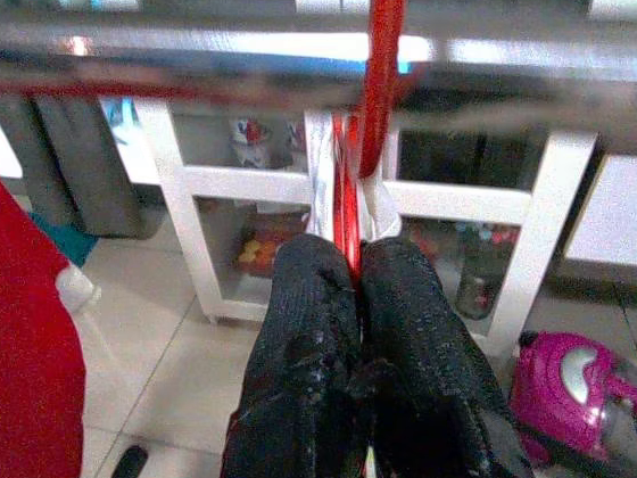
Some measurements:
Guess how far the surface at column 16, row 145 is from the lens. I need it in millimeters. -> 1134 millimetres.
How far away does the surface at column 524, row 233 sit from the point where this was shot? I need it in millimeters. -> 791 millimetres.
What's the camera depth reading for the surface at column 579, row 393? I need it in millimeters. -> 820 millimetres.
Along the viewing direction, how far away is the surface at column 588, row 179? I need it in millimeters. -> 723 millimetres.
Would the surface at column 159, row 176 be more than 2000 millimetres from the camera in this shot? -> Nope.
